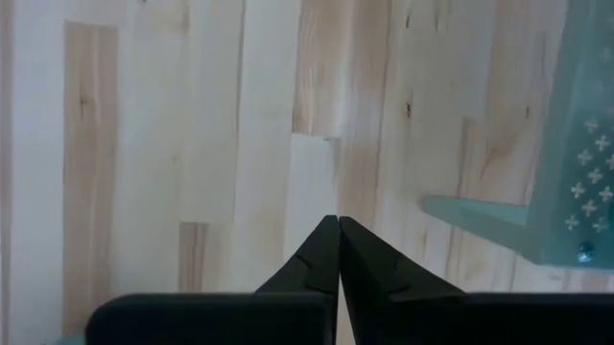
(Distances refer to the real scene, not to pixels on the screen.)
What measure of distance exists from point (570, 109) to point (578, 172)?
3.0 centimetres

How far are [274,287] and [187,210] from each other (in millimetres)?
218

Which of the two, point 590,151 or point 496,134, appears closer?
point 590,151

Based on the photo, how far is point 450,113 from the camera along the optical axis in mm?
281

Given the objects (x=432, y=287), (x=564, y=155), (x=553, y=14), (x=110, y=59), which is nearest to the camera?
(x=432, y=287)

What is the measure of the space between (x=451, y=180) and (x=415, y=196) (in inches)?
1.46

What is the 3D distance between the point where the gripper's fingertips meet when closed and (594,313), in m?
0.077

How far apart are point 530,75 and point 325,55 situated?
193mm

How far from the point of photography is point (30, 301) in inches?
9.73

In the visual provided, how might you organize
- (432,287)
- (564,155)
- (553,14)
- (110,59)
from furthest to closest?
(553,14) → (110,59) → (564,155) → (432,287)

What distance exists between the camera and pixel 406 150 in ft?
0.913

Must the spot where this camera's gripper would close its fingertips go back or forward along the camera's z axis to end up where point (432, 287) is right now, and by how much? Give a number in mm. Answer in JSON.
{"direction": "back", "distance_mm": 49}

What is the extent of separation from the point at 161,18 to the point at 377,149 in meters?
0.205

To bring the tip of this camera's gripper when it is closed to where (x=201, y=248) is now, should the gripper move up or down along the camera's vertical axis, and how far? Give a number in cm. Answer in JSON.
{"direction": "down", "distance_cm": 4.2}

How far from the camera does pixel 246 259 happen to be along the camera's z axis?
0.877 feet

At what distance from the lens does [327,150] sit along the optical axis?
269 mm

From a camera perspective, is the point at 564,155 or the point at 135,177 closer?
the point at 564,155

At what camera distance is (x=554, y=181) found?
148 mm

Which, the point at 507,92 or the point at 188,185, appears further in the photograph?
the point at 507,92

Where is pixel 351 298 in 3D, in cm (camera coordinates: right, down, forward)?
(1.2, 3.4, 8.7)

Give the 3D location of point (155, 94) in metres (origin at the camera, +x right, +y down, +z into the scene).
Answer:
(-0.120, -0.065, 0.247)

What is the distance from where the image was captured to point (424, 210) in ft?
0.935

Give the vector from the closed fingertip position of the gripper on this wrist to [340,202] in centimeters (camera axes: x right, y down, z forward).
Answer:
(1.8, 0.4, 16.5)

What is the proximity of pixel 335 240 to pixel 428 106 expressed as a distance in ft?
0.756

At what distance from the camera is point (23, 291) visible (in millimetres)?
246

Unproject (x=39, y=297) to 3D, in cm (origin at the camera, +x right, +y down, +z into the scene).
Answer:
(-21.4, 9.7, 24.8)

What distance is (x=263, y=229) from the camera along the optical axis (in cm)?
26.7
